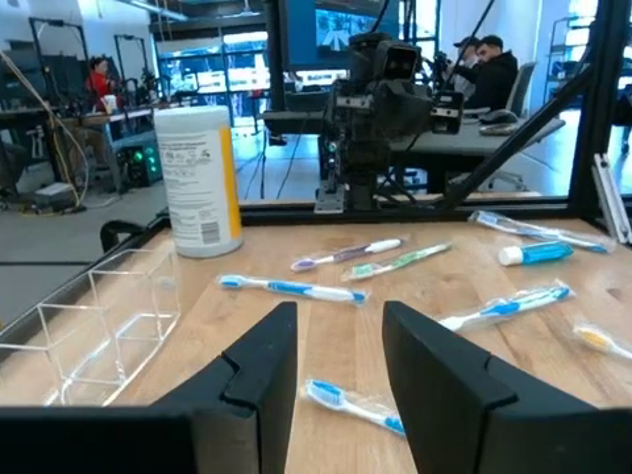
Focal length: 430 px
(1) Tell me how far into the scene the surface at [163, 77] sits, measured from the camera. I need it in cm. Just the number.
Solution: 493.1
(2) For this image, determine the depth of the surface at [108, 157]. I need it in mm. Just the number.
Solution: 4258
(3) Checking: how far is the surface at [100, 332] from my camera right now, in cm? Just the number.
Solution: 45.1
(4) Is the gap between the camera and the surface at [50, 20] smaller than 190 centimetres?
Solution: No
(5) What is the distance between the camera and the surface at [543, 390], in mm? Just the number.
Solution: 64
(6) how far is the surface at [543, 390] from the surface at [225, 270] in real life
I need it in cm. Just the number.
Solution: 54.4
